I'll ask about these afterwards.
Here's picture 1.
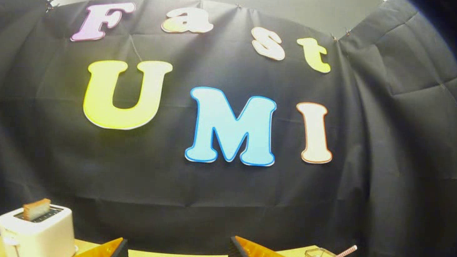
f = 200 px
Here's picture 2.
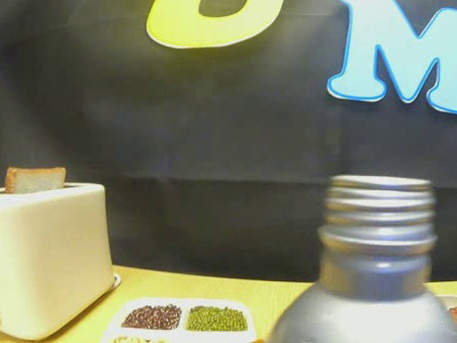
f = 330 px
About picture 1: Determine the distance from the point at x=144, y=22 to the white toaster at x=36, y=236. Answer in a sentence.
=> The white toaster at x=36, y=236 lies at a distance from the point at x=144, y=22 of about 97.7 centimeters.
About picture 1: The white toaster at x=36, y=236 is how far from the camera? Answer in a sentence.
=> The depth of the white toaster at x=36, y=236 is 19.0 centimeters.
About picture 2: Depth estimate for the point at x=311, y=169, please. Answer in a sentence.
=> The point at x=311, y=169 is at a depth of 53.8 centimeters.
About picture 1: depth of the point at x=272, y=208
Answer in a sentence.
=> Seen from the camera, the point at x=272, y=208 lies at a depth of 69.4 centimeters.
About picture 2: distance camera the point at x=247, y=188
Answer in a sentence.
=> From the lens, the point at x=247, y=188 is about 55.1 centimeters away.
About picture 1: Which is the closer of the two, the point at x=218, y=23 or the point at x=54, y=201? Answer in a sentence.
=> Looking at the point at x=218, y=23 and the point at x=54, y=201, what sits nearer the lens is the point at x=54, y=201.
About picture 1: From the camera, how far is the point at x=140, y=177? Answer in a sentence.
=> The z-distance from the camera to the point at x=140, y=177 is 57.2 centimeters.
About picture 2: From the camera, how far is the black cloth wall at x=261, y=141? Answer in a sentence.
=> The depth at the black cloth wall at x=261, y=141 is 55.3 centimeters.
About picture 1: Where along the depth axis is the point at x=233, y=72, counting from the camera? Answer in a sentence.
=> The depth of the point at x=233, y=72 is 79.5 centimeters.
